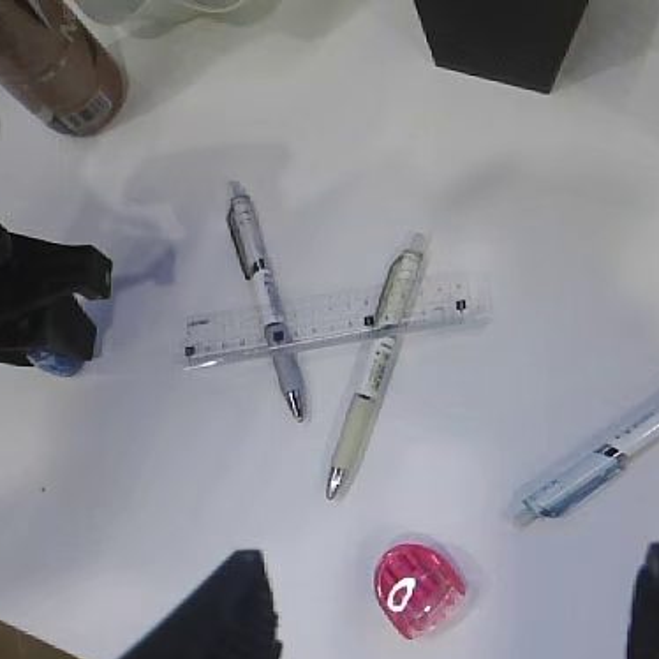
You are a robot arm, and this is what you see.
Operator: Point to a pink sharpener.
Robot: <422, 592>
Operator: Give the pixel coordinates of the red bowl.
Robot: I can't answer that: there isn't a red bowl in the photo.
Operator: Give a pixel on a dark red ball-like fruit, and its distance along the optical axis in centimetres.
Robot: I don't see the dark red ball-like fruit anywhere in the frame.
